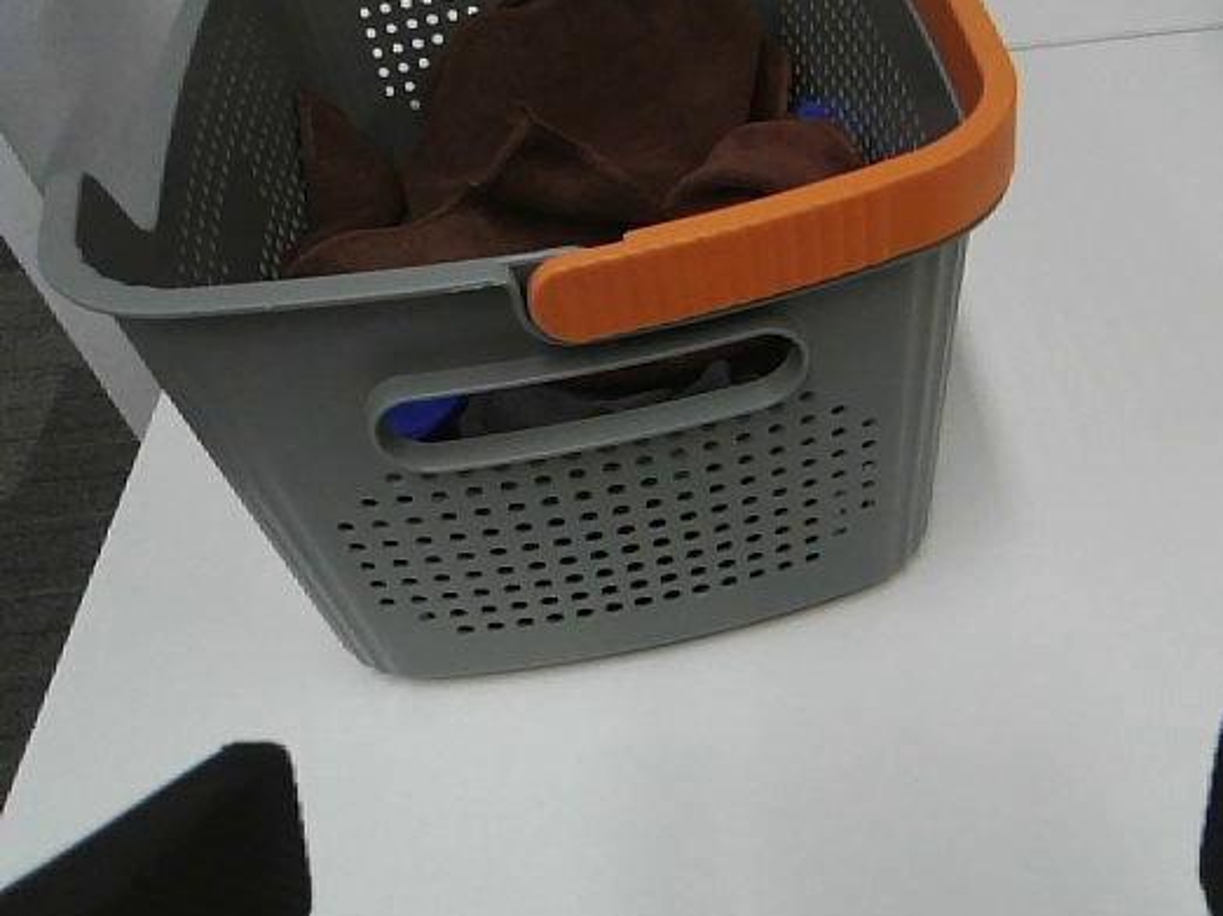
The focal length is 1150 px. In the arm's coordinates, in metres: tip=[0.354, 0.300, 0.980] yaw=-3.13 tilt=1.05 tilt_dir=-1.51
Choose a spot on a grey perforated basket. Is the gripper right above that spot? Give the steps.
Grey perforated basket: at (636, 535)
Where the gripper would land: below the picture
Error right in the picture ≈ -0.048 m
Error up in the picture ≈ 0.177 m
Picture right, in the arm's axes = (cos(yaw), sin(yaw)) = (cos(-3.13), sin(-3.13)) = (-1.000, -0.012)
Picture up, in the arm's axes = (-sin(yaw), cos(yaw)) = (0.012, -1.000)
Move = error right · picture right + error up · picture up = -0.048 · (-1.000, -0.012) + 0.177 · (0.012, -1.000) = (0.050, -0.176) m
Target = tip + move = (0.354, 0.300) + (0.050, -0.176) = (0.404, 0.124) m
Length of the move = √(0.050² + (-0.176)²) = 0.183 m
Lined up (within 0.02 m)? 0.183 ≥ 0.02, so no
